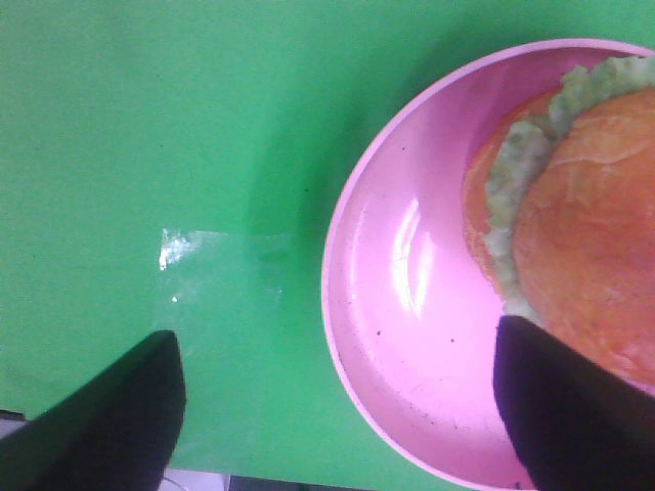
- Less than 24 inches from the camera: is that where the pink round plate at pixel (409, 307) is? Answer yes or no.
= Yes
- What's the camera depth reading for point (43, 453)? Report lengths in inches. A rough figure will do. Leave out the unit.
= 3
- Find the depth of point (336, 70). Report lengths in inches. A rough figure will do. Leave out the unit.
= 9
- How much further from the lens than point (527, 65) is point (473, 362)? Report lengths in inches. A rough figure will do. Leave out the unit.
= 2
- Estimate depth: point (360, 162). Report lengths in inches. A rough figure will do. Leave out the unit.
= 8
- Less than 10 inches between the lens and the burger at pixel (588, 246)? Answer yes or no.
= Yes
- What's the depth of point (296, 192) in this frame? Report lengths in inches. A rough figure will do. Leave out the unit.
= 9
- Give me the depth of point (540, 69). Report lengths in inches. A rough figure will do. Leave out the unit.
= 8
